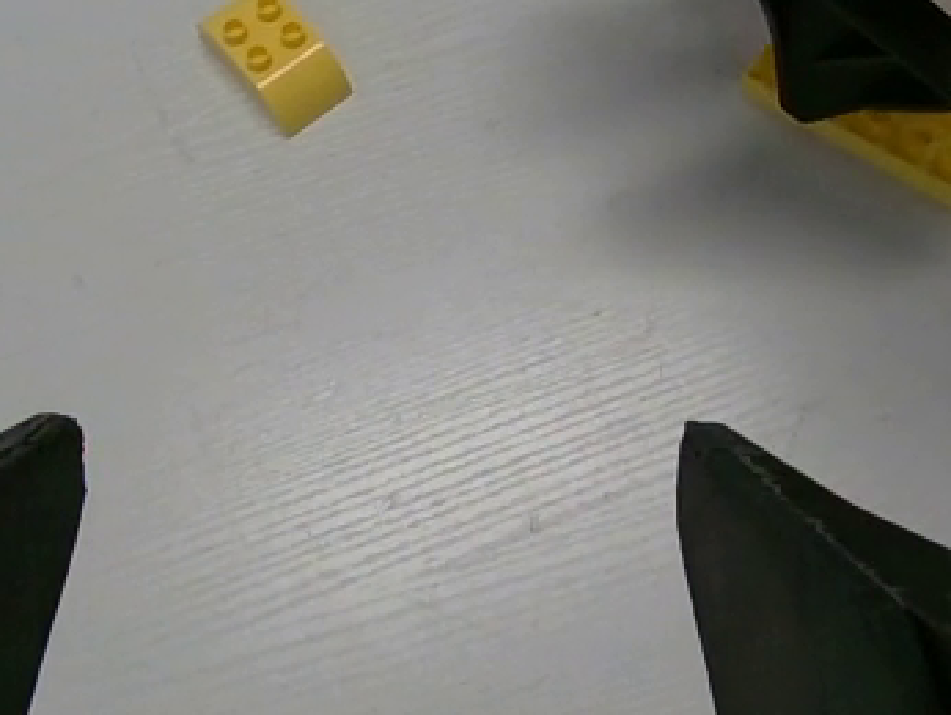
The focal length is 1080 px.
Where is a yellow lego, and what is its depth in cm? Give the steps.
Position in the image: (259, 34)
Opposite edges: (232, 3), (326, 111)
Size in the image = sqrt((326 - 232)^2 + (111 - 3)^2) = 143 px
Real size: about 5.6 cm
Depth = focal length * real size / size in the image = 1080 * 5.6 / 143 = 42.3 cm
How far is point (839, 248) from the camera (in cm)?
38.7
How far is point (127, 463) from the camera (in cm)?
38.0
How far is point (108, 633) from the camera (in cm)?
36.0
